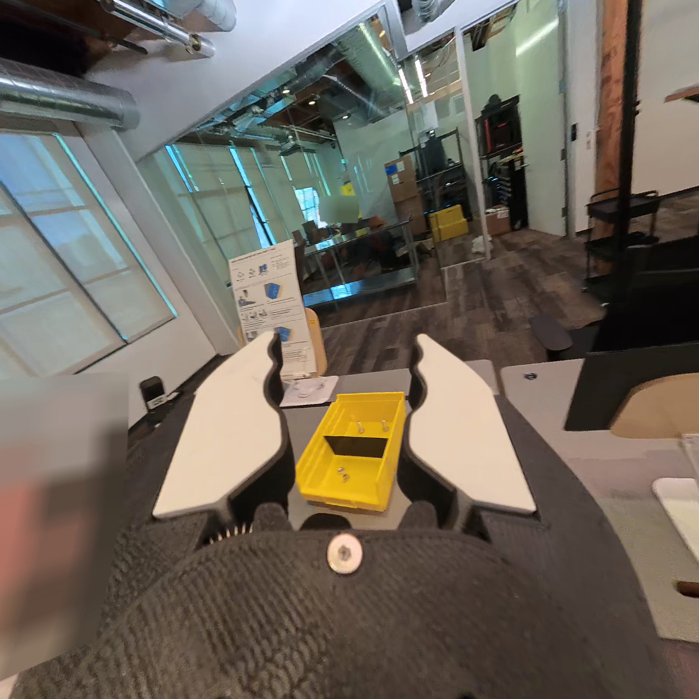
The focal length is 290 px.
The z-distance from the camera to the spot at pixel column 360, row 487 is 70.3 centimeters.
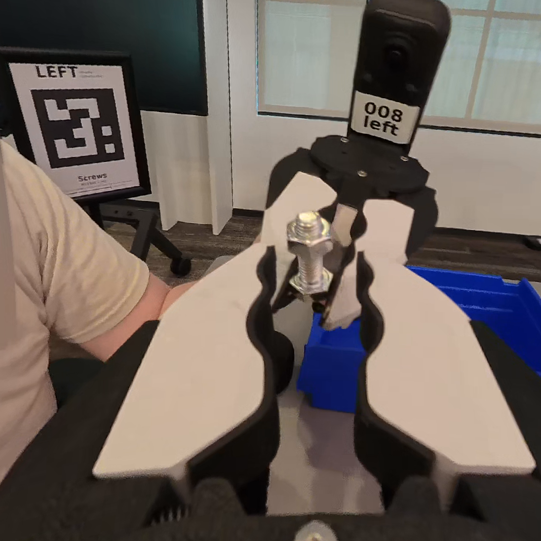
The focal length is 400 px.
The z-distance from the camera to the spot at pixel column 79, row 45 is 139.5 centimeters.
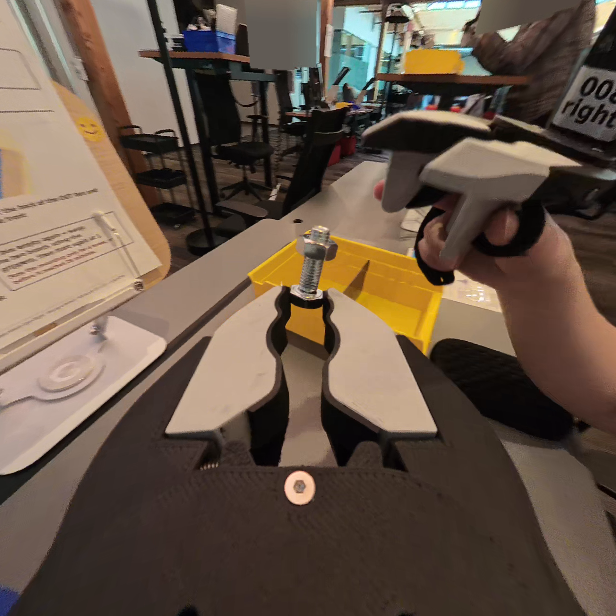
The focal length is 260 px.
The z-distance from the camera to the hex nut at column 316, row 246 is 11.1 centimeters.
